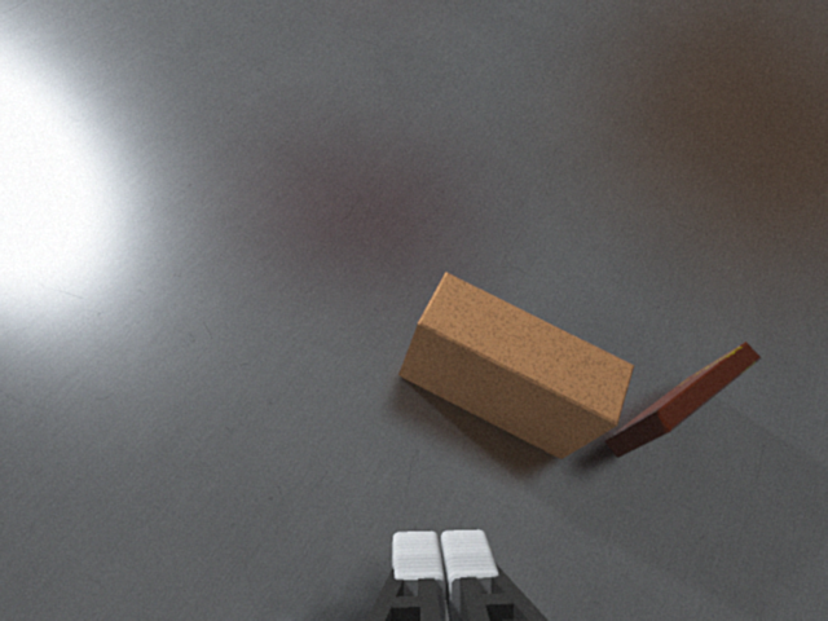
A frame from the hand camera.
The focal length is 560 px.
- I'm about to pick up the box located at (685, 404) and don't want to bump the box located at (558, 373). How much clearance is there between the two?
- 14 mm.
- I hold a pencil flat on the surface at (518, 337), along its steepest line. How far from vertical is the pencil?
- 90°.
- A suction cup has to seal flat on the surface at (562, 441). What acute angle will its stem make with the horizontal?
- 0°.
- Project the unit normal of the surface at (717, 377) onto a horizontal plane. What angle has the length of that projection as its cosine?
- 89°.
